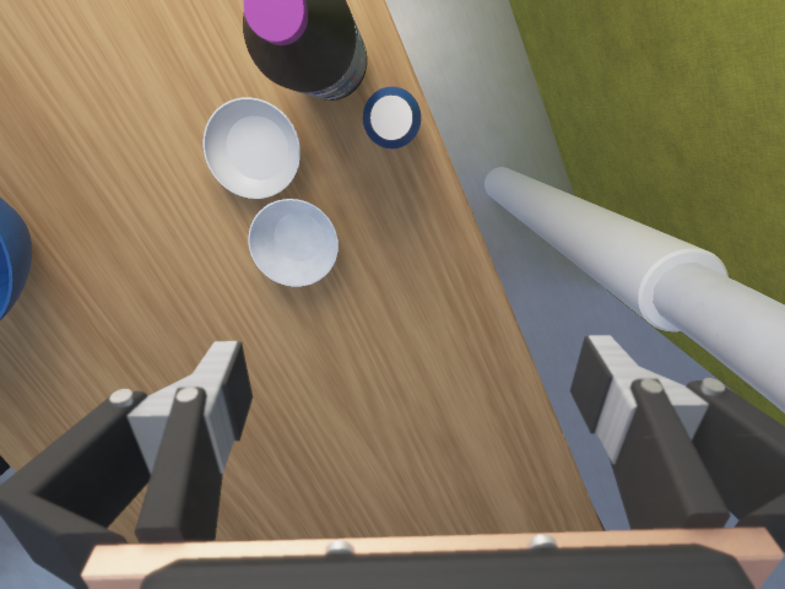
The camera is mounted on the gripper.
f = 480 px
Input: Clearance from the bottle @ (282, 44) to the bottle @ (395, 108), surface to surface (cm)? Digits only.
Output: 1.9
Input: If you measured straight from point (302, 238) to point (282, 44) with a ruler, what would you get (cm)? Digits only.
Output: 24.7
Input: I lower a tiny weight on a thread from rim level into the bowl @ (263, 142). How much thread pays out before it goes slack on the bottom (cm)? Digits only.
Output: 1.9
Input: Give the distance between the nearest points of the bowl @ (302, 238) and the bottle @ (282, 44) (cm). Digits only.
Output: 9.0
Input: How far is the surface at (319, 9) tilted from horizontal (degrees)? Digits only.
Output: 63
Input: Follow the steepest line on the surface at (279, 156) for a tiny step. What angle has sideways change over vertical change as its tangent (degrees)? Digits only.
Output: 90
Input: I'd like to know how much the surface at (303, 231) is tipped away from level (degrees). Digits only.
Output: 0
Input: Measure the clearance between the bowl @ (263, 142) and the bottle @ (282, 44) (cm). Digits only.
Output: 2.6
